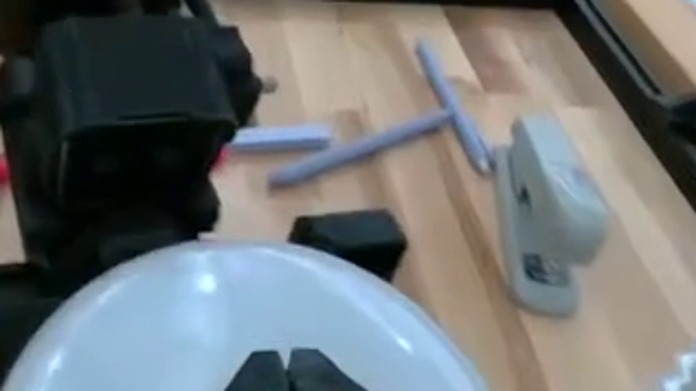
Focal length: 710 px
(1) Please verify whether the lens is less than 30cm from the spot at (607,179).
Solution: No.
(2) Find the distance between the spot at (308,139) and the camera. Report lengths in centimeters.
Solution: The spot at (308,139) lies at roughly 40.5cm from the camera.
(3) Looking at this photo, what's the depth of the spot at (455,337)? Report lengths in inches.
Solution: The spot at (455,337) has a depth from the camera of 13.3in.
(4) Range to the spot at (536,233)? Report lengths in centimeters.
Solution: The depth of the spot at (536,233) is 39.3cm.
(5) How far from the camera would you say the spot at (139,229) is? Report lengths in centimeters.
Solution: In camera coordinates, the spot at (139,229) has a depth of 17.9cm.
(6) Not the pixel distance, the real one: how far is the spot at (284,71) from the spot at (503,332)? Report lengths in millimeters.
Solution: Between the spot at (284,71) and the spot at (503,332), the distance is 208mm.
